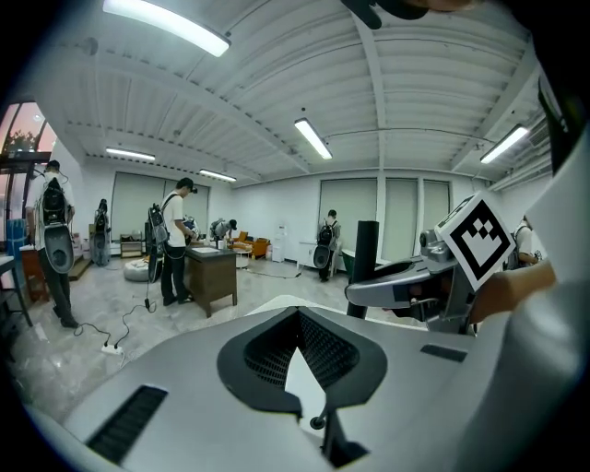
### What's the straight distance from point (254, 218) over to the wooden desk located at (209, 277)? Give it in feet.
Roughly 12.7 feet.

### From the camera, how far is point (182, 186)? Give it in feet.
Roughly 4.8 feet.

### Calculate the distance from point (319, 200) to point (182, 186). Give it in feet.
Roughly 10.7 feet.

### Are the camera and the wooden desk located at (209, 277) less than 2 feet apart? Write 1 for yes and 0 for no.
0

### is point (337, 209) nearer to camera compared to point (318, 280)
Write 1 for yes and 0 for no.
0

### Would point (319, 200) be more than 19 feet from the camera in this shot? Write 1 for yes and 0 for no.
0

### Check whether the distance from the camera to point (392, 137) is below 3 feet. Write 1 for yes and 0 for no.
0

